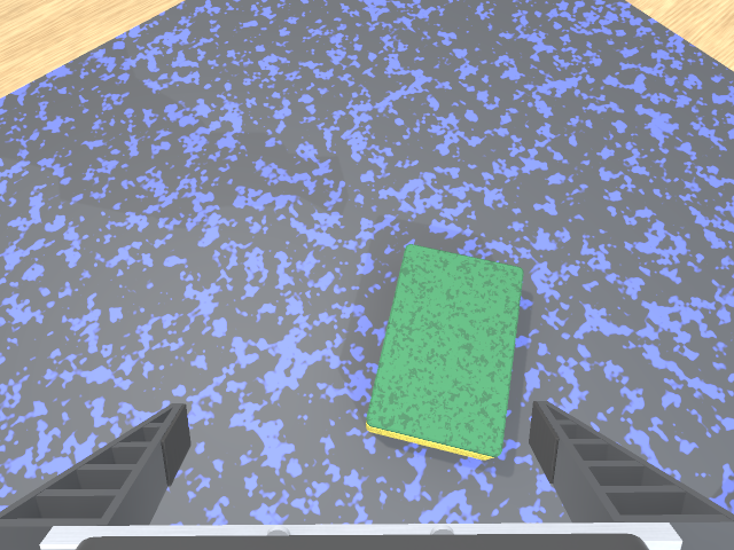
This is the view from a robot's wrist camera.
The sponge at (447, 353) or the spot at pixel (120, 115), farther from camera?

The spot at pixel (120, 115)

How far would I have to move to get from the spot at pixel (120, 115) to the sponge at (447, 353) in a straight line (cm)?

29.4 cm

Please compute the straight-line distance between the spot at pixel (150, 81) and the spot at pixel (383, 371). (Unit: cm)

29.0 cm

Could you check which is nearer to the camera, the spot at pixel (9, 382) or the spot at pixel (516, 198)?

The spot at pixel (9, 382)

